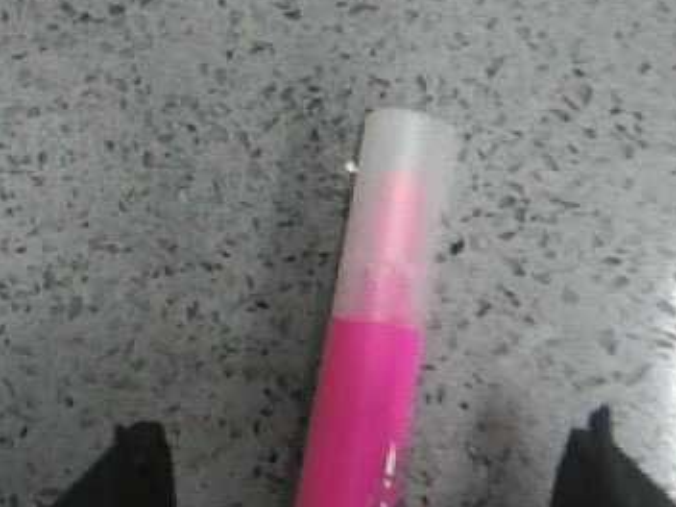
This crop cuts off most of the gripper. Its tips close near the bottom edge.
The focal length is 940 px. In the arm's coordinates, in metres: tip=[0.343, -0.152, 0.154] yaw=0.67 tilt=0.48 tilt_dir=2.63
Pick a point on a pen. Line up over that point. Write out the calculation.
Pen: pixel (369, 379)
Spot straight below the gripper: (397, 455)
Gap right in the image ≈ -0.004 m
Gap up in the image ≈ 0.011 m
Image right, in the arm's axes = (cos(yaw), sin(yaw)) = (cos(0.67), sin(0.67)) = (0.784, 0.621)
Image up, in the arm's axes = (-sin(yaw), cos(yaw)) = (-0.621, 0.784)
Move = gap right · image right + gap up · image up = -0.004 · (0.784, 0.621) + 0.011 · (-0.621, 0.784) = (-0.010, 0.006) m
Target = tip + move = (0.343, -0.152) + (-0.010, 0.006) = (0.333, -0.146) m
Distance to move = √((-0.010)² + 0.006²) = 0.012 m
Lined up before the move (within 0.02 m)? 0.012 < 0.02, so yes
